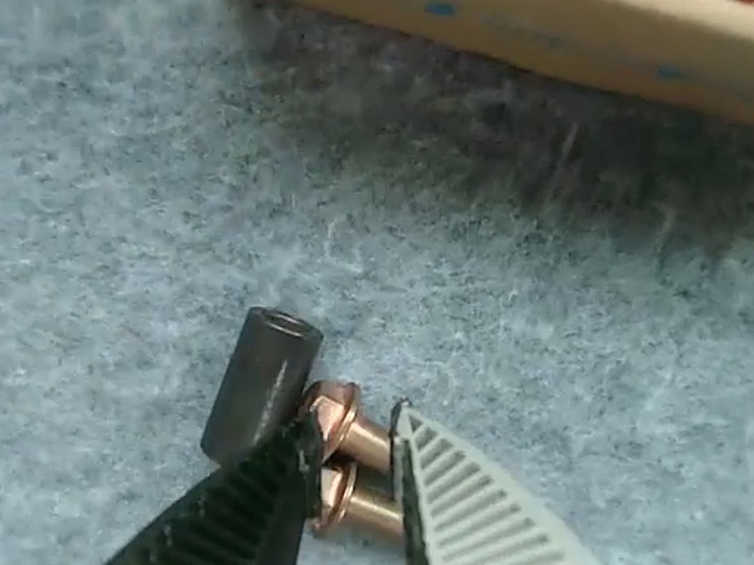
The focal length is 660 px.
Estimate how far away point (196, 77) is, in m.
0.147
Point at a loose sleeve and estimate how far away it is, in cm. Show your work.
Pixel: (261, 384)
Endpoints: (222, 376), (297, 405)
Size in the image = sqrt((297 - 222)**2 + (405 - 376)**2) = 80 px
Real size ~ 1.8 cm
Depth = focal length * real size / size in the image = 660 * 1.8 / 80 = 14.8 cm
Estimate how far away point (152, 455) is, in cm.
16.2
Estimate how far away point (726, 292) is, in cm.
16.0
